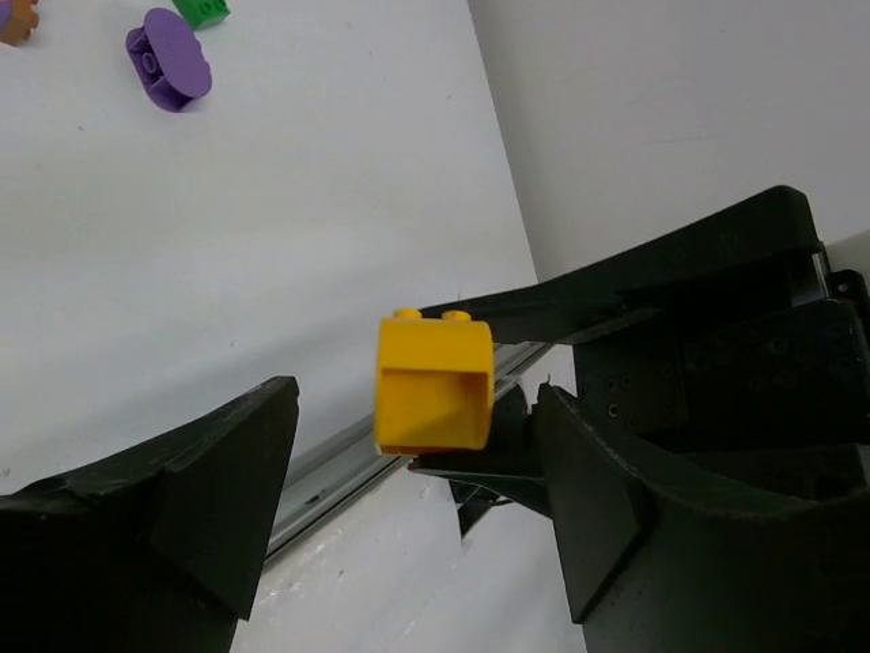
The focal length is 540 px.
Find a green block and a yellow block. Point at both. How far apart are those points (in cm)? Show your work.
Green block: at (204, 19), depth: about 41.9 cm
Yellow block: at (437, 363), depth: about 14.4 cm
Gap across the image: about 31.5 cm
Depth gap = 41.9 - 14.4 = 27.5 cm
Distance = sqrt(gap across the image^2 + depth gap^2) = sqrt(31.5^2 + 27.5^2) = 41.8 cm
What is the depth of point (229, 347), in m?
0.419
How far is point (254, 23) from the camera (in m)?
0.477
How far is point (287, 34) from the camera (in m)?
0.507
